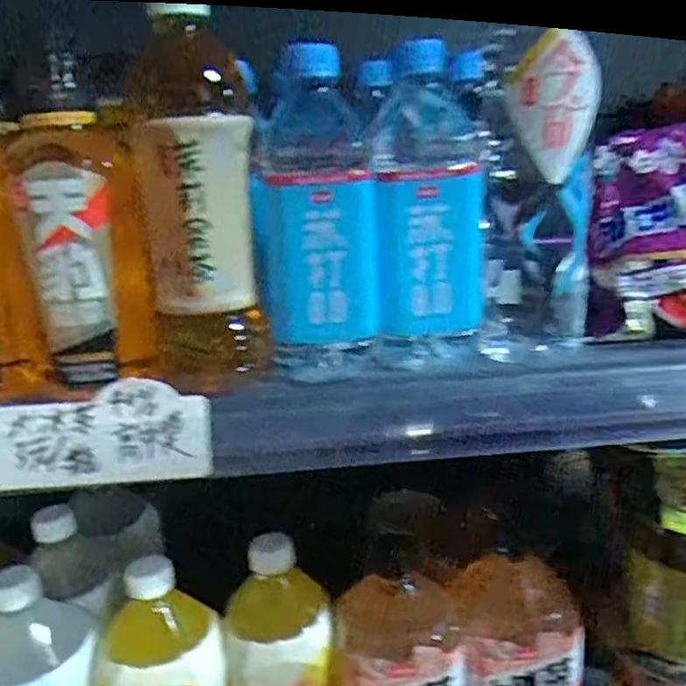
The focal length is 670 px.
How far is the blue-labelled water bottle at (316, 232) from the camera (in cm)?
38.2
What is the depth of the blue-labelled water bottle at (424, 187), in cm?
38.0
